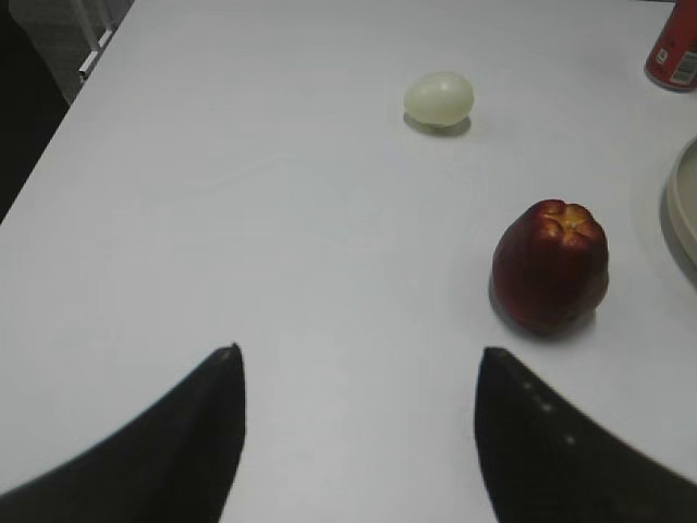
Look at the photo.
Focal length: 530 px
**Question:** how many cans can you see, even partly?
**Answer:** there's one can, partly cut off at the edge.

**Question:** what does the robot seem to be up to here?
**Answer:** it looks like the gripper is open and getting ready to pick something up from the table.

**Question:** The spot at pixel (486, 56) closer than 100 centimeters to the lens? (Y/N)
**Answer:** Y

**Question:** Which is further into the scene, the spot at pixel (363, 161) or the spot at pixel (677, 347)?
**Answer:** The spot at pixel (363, 161)

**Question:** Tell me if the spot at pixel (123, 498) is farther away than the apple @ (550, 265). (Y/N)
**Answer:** N

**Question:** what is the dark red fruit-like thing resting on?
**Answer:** the white table

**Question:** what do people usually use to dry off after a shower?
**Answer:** a towel

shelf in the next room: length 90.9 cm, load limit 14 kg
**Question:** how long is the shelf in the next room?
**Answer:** 90.9 cm

